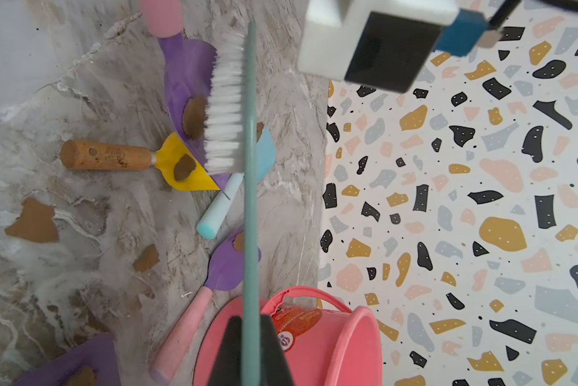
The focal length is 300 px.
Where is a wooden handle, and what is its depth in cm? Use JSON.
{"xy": [83, 154], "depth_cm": 23.7}
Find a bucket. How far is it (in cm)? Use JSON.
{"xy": [329, 341], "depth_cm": 30.6}
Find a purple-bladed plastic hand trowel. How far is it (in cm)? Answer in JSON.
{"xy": [225, 278], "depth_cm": 40.8}
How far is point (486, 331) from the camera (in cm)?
52.9
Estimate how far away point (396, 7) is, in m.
0.093
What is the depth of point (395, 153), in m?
0.660
